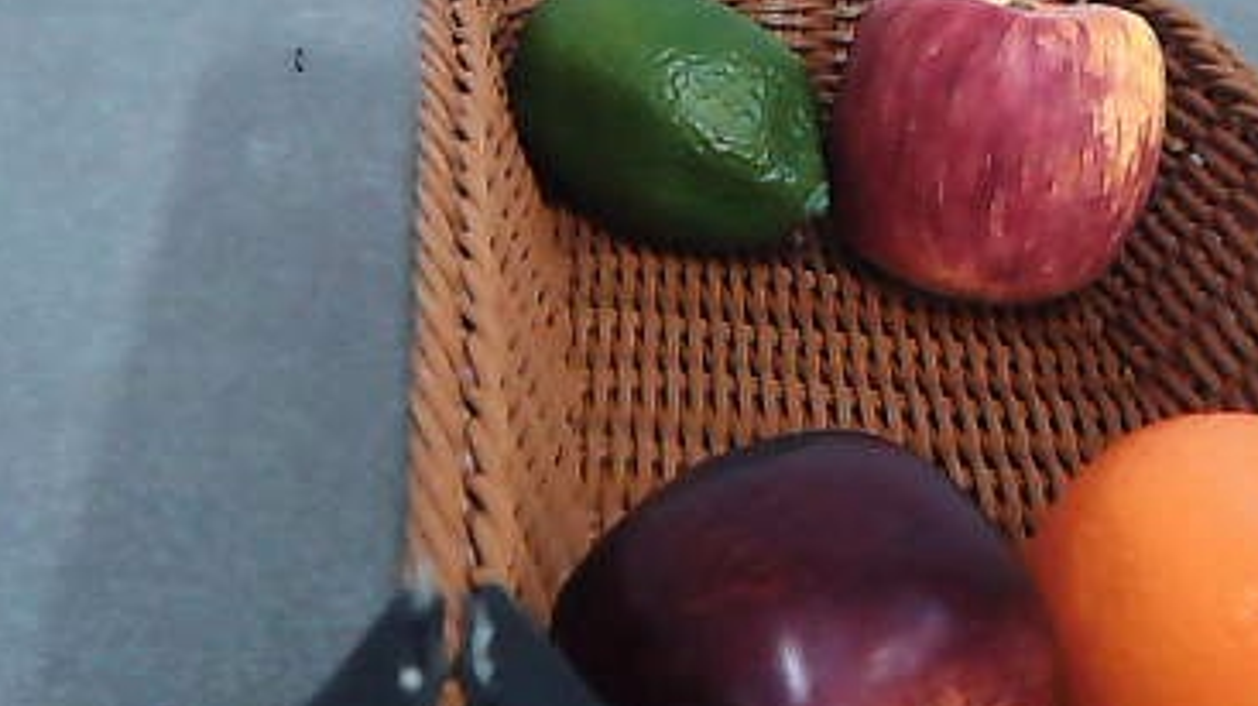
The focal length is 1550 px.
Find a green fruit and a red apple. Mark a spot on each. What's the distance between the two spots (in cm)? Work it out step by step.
Green fruit: at (663, 107), depth ≈ 34.9 cm
Red apple: at (995, 118), depth ≈ 32.8 cm
Difference in the image plane ≈ 6.7 cm
Depth difference = 34.9 - 32.8 = 2.1 cm
Straight-line distance = √(difference in the image plane² + depth difference²) = √(6.7² + 2.1²) = 7.0 cm
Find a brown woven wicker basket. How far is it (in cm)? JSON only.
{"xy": [584, 364], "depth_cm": 33.3}
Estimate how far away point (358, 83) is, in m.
0.458
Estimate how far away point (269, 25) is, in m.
0.486
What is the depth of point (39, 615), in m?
0.276
